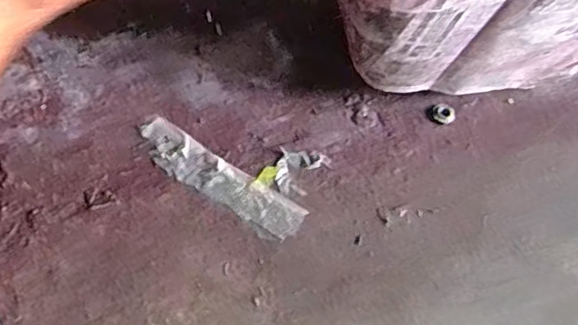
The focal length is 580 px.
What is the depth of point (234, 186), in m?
0.77
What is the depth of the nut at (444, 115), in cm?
84.5
